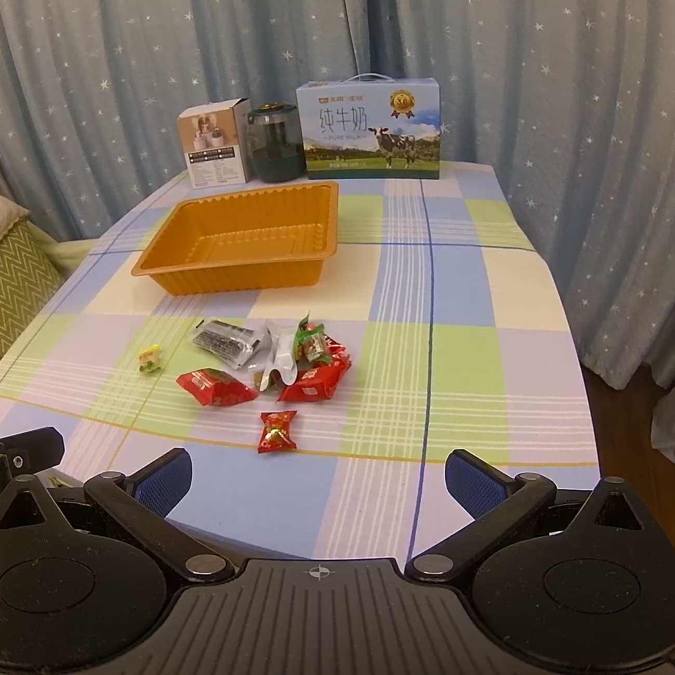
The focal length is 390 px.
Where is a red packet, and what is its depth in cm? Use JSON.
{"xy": [211, 388], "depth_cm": 33.7}
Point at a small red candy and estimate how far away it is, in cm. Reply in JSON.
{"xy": [274, 436], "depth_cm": 32.6}
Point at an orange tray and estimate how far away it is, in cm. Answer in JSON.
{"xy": [269, 238], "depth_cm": 58.5}
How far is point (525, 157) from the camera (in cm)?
77.2
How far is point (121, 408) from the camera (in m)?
0.387
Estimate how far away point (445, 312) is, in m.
0.432
